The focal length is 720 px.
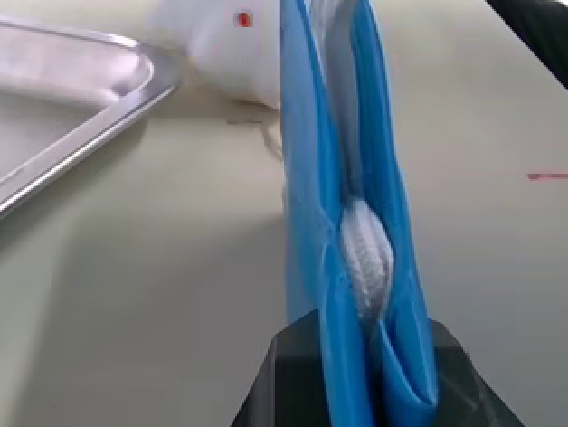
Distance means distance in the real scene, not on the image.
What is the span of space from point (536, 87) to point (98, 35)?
0.685ft

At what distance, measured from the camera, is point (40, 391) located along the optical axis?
170mm

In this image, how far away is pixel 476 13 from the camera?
456 millimetres

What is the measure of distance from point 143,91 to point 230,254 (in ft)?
0.28

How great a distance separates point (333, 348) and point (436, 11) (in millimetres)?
421

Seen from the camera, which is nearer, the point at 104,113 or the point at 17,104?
the point at 104,113

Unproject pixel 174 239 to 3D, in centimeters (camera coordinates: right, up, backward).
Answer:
(-3.5, -0.9, -22.6)

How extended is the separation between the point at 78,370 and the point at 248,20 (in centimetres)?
16.1

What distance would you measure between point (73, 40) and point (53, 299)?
0.487 feet

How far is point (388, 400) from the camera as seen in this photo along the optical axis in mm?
67

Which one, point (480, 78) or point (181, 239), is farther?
point (480, 78)

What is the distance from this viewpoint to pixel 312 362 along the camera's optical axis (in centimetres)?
7.3

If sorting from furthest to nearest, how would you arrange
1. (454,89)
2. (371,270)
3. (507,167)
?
(454,89) > (507,167) > (371,270)

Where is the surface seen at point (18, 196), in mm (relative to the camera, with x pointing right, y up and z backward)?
(-76, 5, -204)

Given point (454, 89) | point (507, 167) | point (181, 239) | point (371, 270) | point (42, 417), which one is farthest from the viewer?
point (454, 89)

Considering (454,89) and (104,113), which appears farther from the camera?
(454,89)

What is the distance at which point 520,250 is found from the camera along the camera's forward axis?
0.23 metres

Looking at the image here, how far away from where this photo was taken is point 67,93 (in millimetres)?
317

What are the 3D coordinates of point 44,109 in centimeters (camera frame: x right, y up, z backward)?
(-10.4, 4.5, -31.2)

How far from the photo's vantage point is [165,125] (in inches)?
11.59

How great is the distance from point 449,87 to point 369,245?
0.28m

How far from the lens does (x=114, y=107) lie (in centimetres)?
25.5

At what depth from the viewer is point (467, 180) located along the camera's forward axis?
272mm
